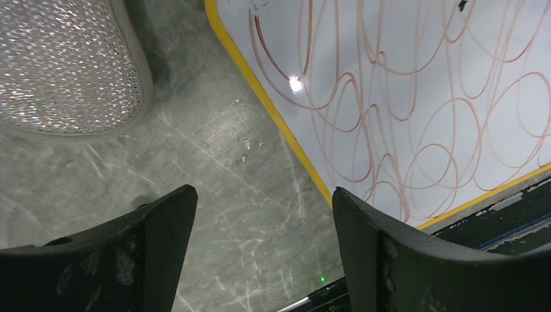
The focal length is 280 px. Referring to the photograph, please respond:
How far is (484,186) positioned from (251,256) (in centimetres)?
23.1

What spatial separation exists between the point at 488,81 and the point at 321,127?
12.3 centimetres

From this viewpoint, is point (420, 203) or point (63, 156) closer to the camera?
point (63, 156)

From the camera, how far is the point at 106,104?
15.4cm

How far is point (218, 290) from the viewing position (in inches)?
11.65

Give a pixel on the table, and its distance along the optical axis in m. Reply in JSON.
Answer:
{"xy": [214, 162], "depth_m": 0.206}

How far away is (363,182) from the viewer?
9.24 inches

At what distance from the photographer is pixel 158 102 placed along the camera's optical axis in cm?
17.5

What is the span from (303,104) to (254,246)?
5.81 inches

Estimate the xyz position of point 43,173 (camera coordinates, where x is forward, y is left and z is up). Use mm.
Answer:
(191, 159, -11)

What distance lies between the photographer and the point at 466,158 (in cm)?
23.8

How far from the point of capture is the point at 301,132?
0.654ft

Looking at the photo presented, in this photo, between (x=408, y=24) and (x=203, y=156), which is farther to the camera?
(x=203, y=156)

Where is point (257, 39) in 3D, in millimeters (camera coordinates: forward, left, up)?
(161, 10, 68)

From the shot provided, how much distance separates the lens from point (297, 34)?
0.163 metres

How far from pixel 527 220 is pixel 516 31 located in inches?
9.23

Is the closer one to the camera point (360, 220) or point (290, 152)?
point (360, 220)

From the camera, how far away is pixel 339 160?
21.8cm
